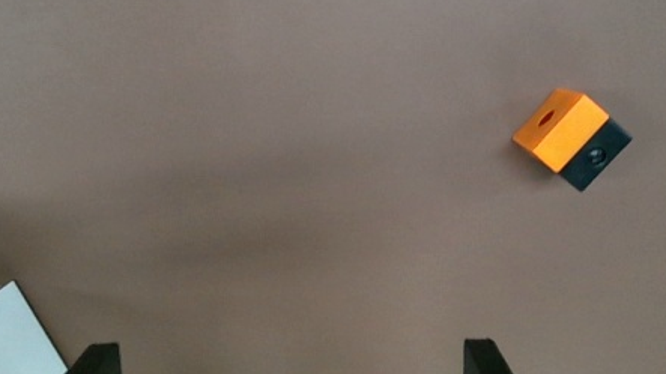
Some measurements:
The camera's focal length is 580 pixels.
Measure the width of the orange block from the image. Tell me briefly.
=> About 0.073 m across.
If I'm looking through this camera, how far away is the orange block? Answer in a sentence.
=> Its depth is about 0.542 m.
